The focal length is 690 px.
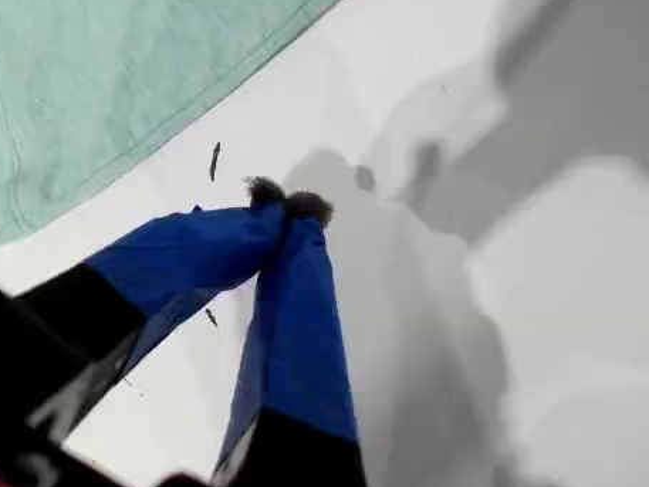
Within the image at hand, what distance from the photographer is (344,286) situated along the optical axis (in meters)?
0.190

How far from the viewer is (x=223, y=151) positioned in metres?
0.204

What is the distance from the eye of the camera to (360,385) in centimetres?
19.0

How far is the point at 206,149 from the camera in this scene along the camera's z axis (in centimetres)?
20.7

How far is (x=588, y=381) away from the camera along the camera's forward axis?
0.162 metres

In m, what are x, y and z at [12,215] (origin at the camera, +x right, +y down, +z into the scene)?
(-0.117, -0.011, 0.253)

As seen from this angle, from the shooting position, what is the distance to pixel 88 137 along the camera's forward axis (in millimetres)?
229

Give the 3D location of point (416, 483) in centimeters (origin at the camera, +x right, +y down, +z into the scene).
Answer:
(2.4, 6.3, 18.5)

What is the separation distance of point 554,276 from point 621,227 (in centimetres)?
1.7

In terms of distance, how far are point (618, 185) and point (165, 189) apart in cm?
12.8

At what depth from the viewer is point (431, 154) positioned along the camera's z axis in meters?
0.174

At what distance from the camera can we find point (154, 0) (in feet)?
0.686

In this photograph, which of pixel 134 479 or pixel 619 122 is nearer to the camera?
pixel 619 122

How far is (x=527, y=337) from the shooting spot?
167 millimetres

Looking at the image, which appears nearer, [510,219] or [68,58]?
[510,219]

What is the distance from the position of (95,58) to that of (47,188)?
5.0 cm

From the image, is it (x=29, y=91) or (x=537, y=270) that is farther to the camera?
(x=29, y=91)

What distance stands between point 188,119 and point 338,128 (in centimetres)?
5.1

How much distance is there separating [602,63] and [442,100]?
3.5 centimetres

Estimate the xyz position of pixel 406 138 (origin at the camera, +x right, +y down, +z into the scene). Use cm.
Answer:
(2.0, -2.6, 17.7)

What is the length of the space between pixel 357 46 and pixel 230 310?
0.277 ft
